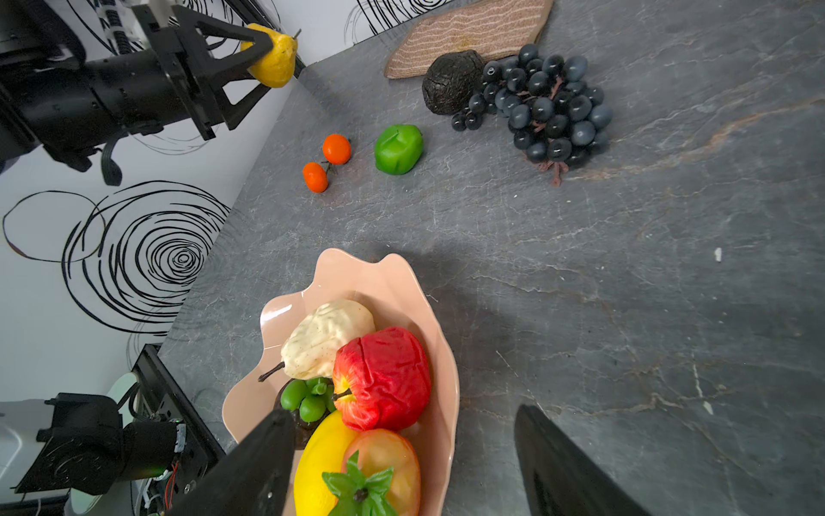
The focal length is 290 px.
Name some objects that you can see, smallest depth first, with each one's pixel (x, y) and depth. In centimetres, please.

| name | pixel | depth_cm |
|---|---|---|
| tomato with green leaves | [380, 476] | 15.1 |
| red apple | [386, 373] | 19.3 |
| cream-colored fruit | [310, 352] | 23.0 |
| black grape bunch | [558, 120] | 23.9 |
| green grape | [313, 407] | 24.1 |
| green grape | [292, 396] | 24.6 |
| pink scalloped bowl | [389, 287] | 26.9 |
| dark avocado | [448, 84] | 33.0 |
| green bell pepper | [398, 149] | 34.5 |
| brown wooden board | [495, 29] | 37.6 |
| orange cherry tomato | [337, 149] | 44.1 |
| orange cherry tomato | [315, 177] | 44.5 |

